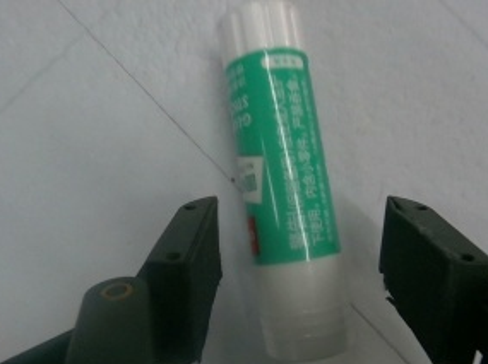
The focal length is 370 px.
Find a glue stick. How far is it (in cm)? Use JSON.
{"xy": [283, 168], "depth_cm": 10.2}
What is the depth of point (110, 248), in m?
0.124
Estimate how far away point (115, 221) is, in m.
0.125
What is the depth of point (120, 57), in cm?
12.5
